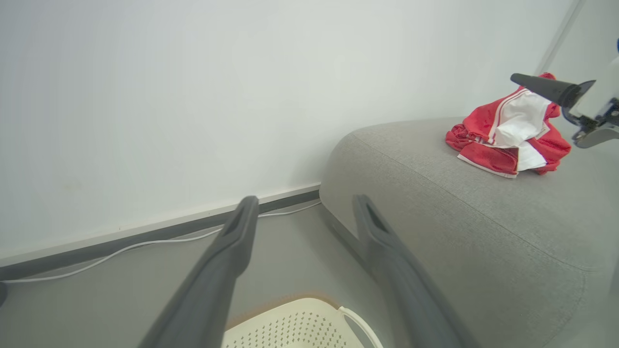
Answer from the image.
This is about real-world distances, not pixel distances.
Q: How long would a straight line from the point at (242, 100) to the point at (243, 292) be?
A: I'd say 45.2 cm.
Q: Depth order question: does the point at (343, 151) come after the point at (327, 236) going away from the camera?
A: No
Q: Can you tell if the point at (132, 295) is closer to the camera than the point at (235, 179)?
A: Yes
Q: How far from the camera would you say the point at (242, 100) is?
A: It's roughly 55.0 cm from the lens.
